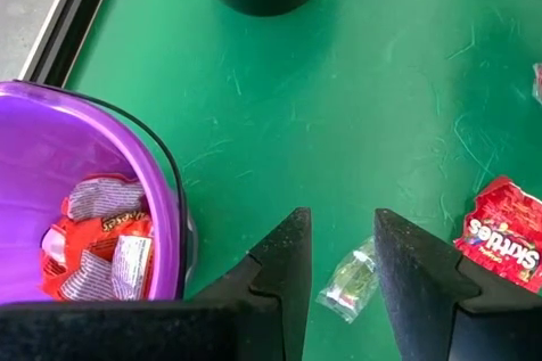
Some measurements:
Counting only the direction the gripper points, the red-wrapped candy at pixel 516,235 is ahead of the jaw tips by 0.152 m.
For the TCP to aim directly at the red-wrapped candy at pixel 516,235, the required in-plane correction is 0.149 m to the right and 0.097 m down.
